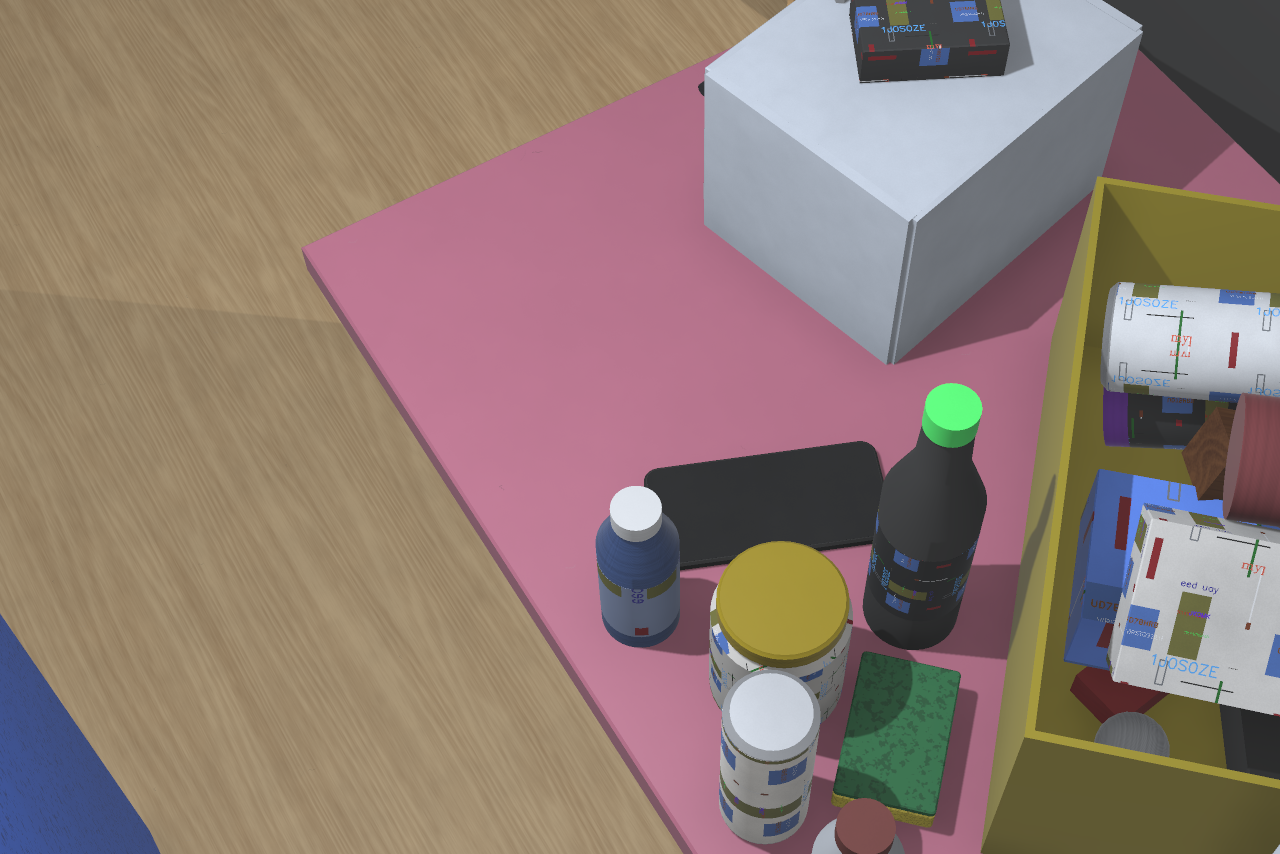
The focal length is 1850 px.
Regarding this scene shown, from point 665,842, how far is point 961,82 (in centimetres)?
95.5

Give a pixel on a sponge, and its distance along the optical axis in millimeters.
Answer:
[897, 737], 1096 millimeters

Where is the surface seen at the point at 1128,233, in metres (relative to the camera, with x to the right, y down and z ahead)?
(0.309, -0.122, 1.168)

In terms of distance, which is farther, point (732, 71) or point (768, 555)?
point (732, 71)

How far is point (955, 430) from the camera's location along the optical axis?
96.8 cm

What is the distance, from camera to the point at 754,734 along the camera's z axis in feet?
3.22

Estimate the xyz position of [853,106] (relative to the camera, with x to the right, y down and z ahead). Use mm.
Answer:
(138, -207, 1194)

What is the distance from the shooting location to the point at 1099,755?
3.075 ft

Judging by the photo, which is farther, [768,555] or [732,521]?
[732,521]

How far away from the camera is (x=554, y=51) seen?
2482mm

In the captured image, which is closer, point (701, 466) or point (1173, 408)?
point (1173, 408)

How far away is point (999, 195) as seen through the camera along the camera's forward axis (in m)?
1.22

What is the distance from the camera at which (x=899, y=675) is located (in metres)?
1.12

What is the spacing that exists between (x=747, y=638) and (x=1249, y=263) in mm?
413

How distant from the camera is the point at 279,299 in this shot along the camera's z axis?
226.7 centimetres

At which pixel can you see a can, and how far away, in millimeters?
[767, 755], 978 millimeters

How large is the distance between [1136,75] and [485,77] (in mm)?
1216

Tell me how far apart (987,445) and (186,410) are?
122.0 centimetres

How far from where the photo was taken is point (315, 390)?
219.3 centimetres
